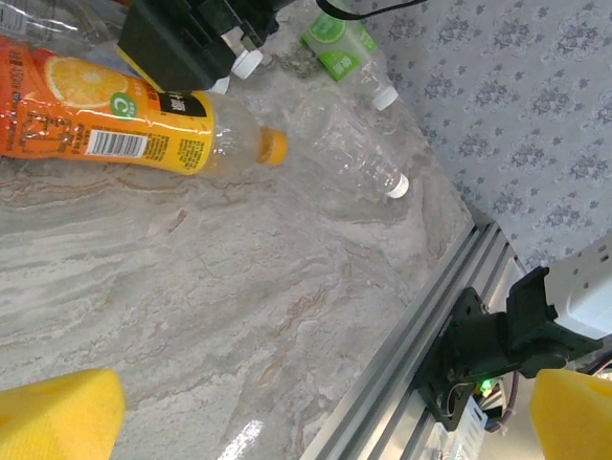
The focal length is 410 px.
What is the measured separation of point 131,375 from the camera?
24.7 centimetres

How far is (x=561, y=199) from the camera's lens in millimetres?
640

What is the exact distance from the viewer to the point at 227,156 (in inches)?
12.38

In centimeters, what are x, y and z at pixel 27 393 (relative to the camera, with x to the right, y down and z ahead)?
(-5.3, 3.1, 7.8)

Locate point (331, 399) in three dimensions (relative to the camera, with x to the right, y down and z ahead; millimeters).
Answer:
(21, 140, 336)

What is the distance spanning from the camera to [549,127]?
61.3 cm

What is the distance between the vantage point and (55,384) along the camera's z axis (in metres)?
0.083

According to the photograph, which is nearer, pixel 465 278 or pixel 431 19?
pixel 465 278

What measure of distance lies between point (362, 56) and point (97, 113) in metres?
0.350

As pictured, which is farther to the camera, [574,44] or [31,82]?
[574,44]

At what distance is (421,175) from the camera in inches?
23.29

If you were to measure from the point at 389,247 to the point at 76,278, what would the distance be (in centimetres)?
32.3

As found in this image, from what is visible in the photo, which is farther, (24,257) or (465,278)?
(465,278)

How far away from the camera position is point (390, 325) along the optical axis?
42.0 centimetres

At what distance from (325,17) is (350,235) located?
26.2 cm

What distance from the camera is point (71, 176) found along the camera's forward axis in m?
0.271

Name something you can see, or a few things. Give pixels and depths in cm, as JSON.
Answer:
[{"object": "white cap", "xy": [399, 187], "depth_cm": 47.5}]

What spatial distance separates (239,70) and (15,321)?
0.262 meters
